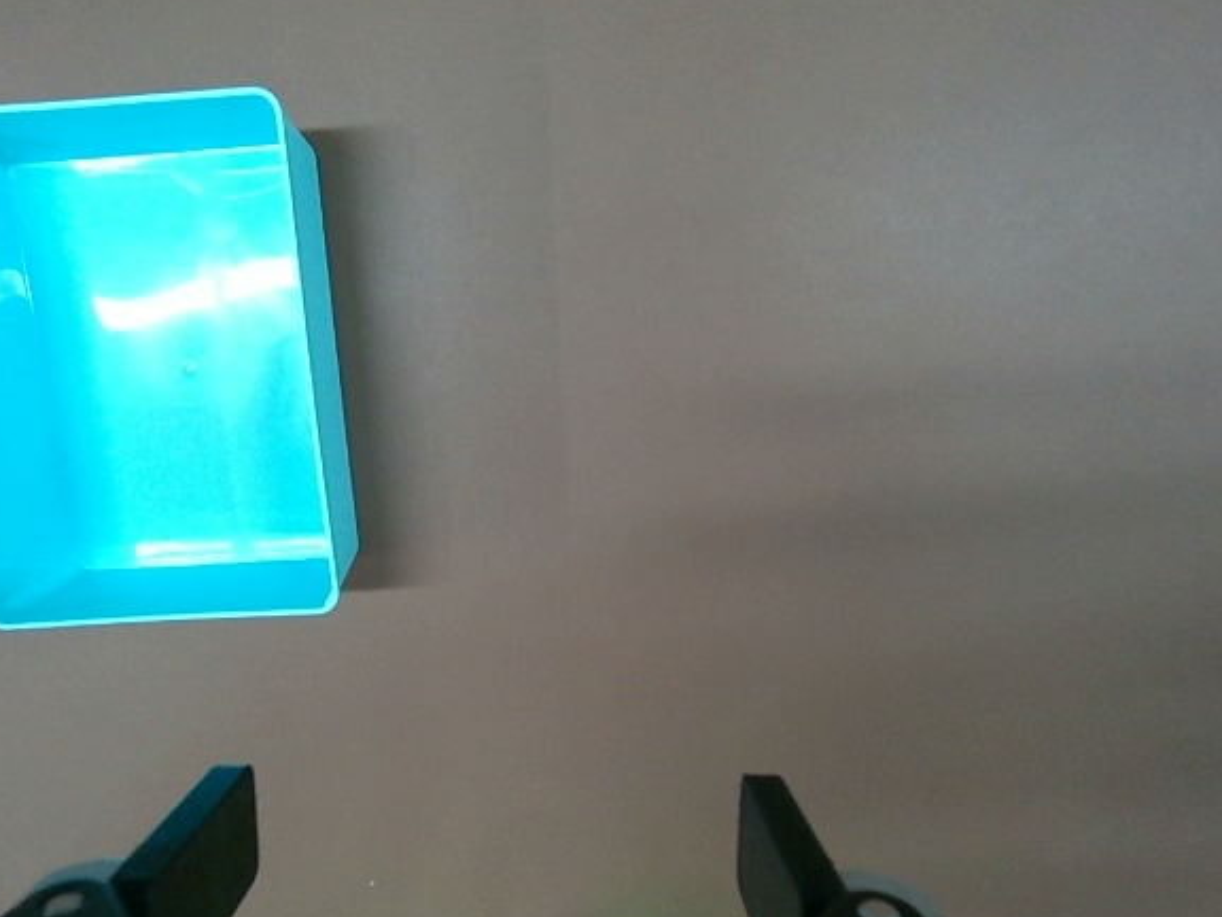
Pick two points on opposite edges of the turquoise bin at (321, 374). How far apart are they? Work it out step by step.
Physical size ≈ 32.4 cm
Opposite edges: (91, 101), (148, 620)
Apparent size = √((148 - 91)² + (620 - 101)²) = 522 px
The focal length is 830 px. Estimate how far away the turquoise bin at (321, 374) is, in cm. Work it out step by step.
Distance from the camera = focal length × physical size / apparent size = 830 × 32.4 / 522 = 51.5 cm
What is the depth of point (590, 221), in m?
0.580
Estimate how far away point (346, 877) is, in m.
0.699
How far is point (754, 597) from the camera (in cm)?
64.1
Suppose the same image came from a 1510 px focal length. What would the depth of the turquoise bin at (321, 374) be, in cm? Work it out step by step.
Distance from the camera = focal length × physical size / apparent size = 1510 × 32.4 / 522 = 93.7 cm
